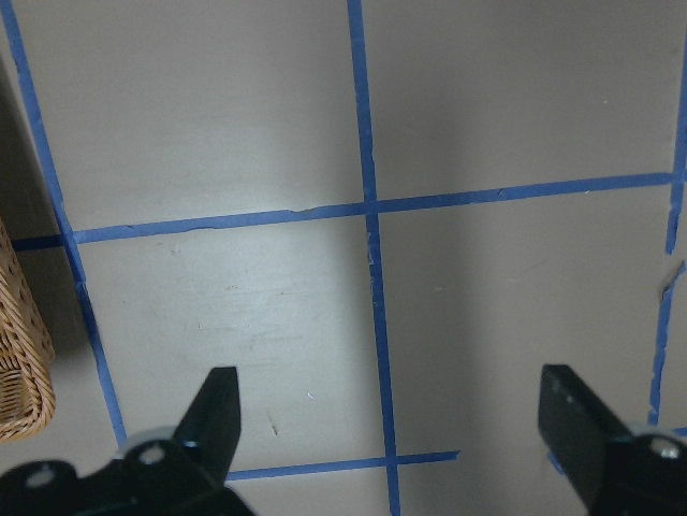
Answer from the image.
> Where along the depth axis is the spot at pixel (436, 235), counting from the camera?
0.397 metres
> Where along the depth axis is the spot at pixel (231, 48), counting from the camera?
0.353 metres
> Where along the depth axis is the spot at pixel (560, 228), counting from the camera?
0.398 metres
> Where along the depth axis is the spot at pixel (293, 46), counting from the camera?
0.354 metres
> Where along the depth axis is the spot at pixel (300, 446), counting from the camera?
0.455 metres
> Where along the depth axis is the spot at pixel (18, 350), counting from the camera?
0.348 metres
